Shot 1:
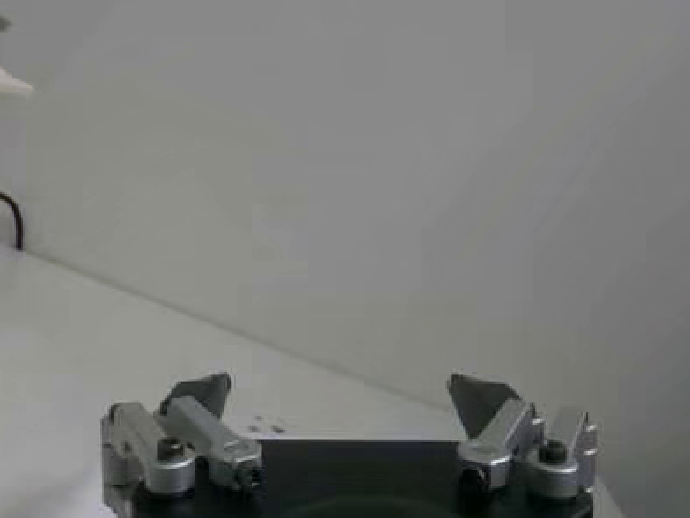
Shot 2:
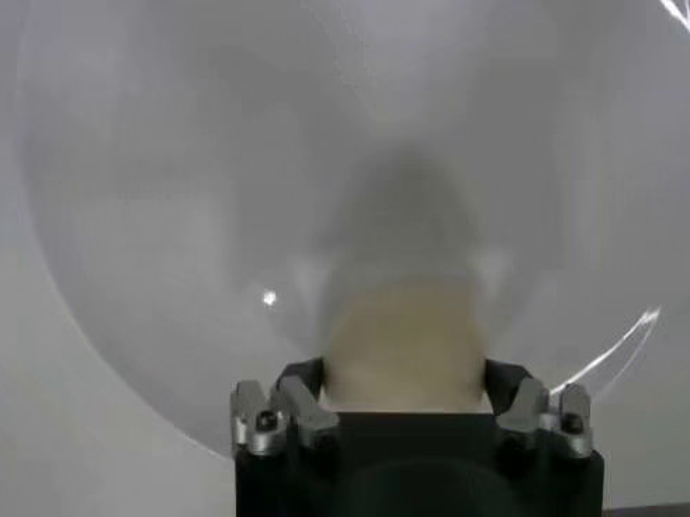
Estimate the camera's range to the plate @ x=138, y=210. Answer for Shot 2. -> Approximately 0.229 meters.
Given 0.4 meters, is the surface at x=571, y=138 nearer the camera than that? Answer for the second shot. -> yes
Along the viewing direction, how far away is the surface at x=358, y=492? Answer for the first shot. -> 0.147 meters, roughly.
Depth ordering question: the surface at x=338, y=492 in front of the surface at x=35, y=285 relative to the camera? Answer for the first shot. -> yes
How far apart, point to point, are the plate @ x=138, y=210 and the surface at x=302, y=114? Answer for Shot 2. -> ~0.091 meters
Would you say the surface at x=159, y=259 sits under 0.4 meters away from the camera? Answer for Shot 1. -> no
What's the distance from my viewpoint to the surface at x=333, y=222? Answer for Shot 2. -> 0.235 meters.
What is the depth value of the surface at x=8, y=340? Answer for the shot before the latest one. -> It's about 0.416 meters away.
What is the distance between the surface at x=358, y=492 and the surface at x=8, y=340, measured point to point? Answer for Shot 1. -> The distance is about 0.368 meters.
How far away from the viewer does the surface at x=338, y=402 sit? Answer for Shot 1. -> 0.509 meters, roughly.
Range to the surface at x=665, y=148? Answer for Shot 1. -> The surface at x=665, y=148 sits about 0.504 meters away.
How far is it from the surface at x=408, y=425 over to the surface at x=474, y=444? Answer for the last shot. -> roughly 0.024 meters
